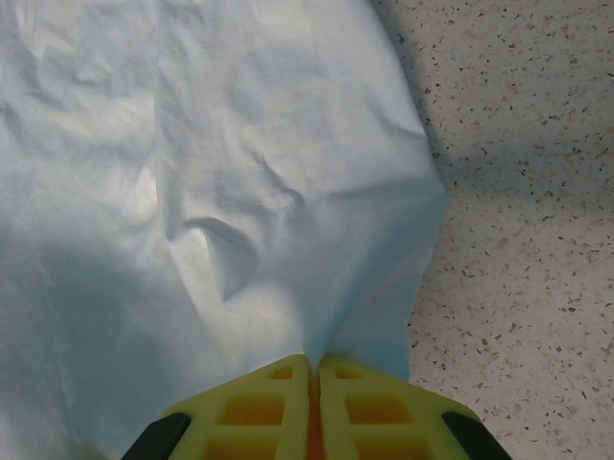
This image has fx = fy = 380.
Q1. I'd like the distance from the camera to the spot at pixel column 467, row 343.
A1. 19 cm

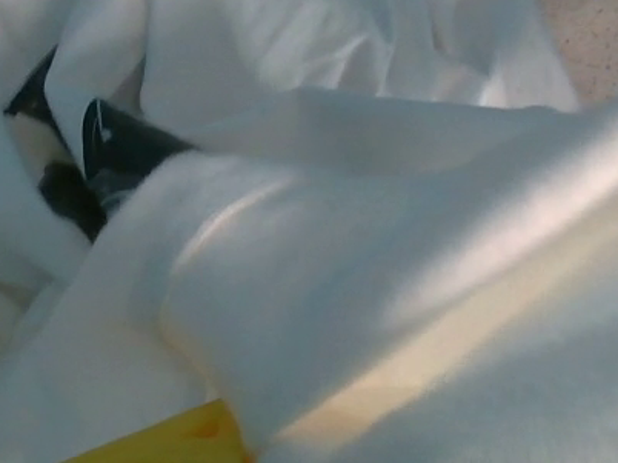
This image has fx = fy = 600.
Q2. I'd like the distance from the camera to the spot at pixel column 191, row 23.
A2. 20 cm

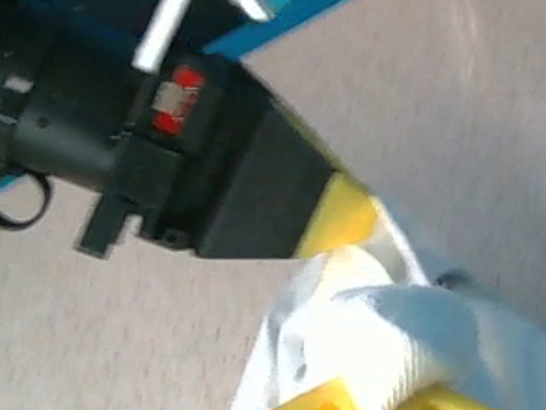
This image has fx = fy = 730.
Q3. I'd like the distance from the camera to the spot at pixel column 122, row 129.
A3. 24 cm

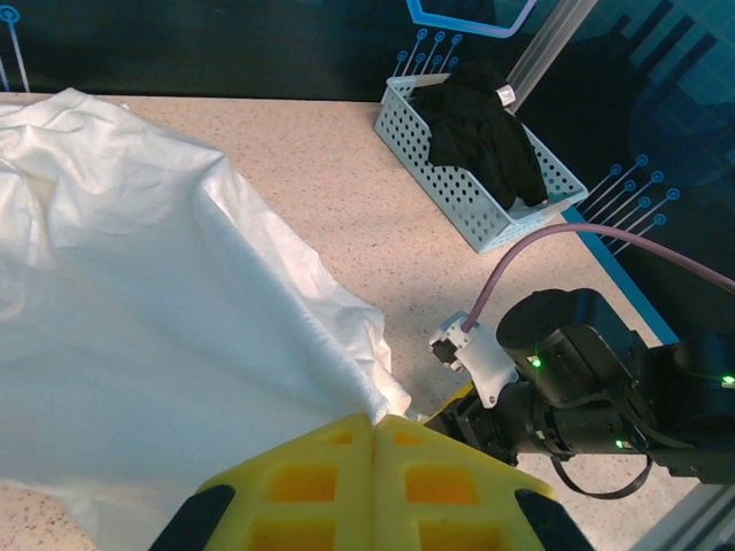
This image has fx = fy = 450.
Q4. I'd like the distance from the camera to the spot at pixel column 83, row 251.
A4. 40 cm

